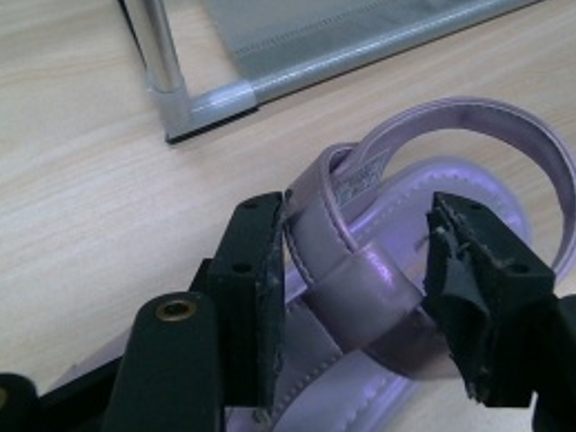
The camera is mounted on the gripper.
Depth-wise, the point at (103, 226) exceeds the point at (565, 332) by 11.1 cm.
The distance separating the point at (565, 332) and the point at (270, 254) is roughly 4.7 cm.
From the lens, the point at (259, 386) is about 7.8 cm away.
Relative to the camera, the point at (454, 27) sits at a depth of 20.2 cm.
Straight-line distance, the point at (454, 27) to the point at (259, 386): 18.1 cm.
The distance between the lens and the point at (127, 426) is 5.1 cm.
The depth of the point at (270, 254) is 8.4 cm.
